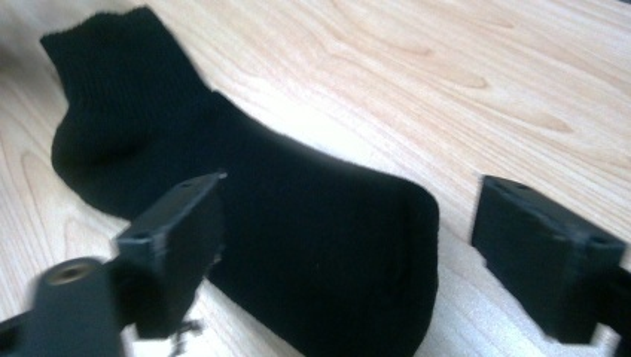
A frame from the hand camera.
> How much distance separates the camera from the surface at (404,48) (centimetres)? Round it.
Roughly 22 cm
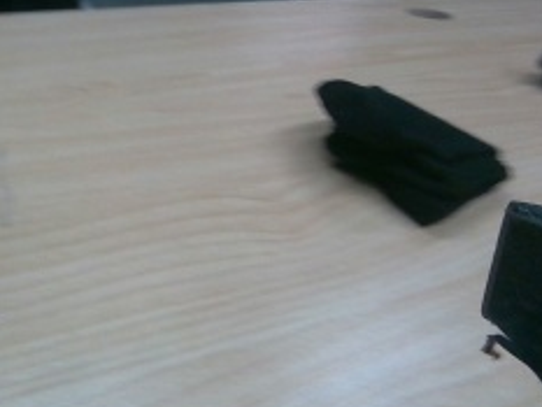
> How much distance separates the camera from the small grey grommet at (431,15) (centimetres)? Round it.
Roughly 60 cm
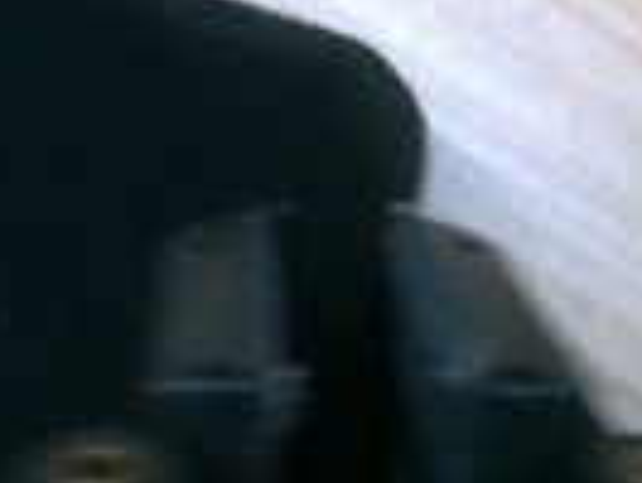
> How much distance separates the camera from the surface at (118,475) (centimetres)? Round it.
Roughly 7 cm
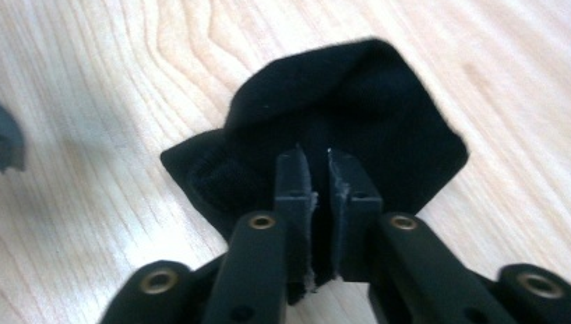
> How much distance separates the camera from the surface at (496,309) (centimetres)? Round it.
Roughly 5 cm
